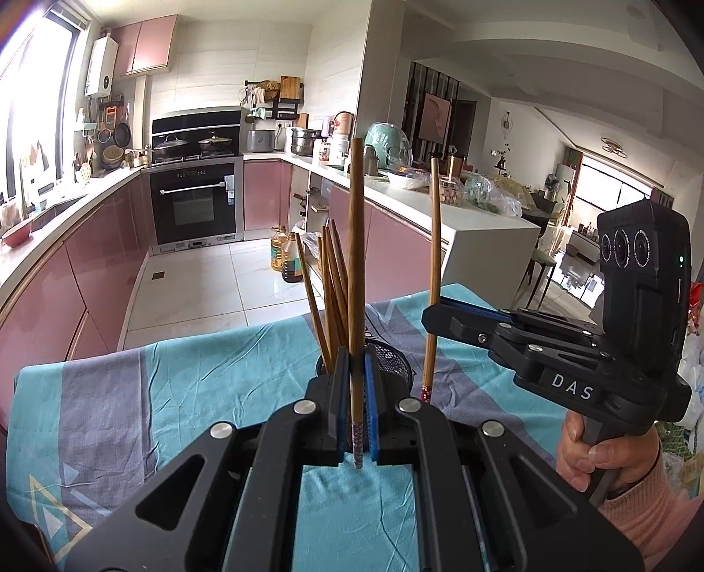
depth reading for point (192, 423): 23.3 centimetres
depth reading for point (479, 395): 31.8 centimetres
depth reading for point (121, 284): 117.4 centimetres
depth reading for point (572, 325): 13.7 centimetres
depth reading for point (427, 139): 331.6 centimetres
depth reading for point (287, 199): 213.9 centimetres
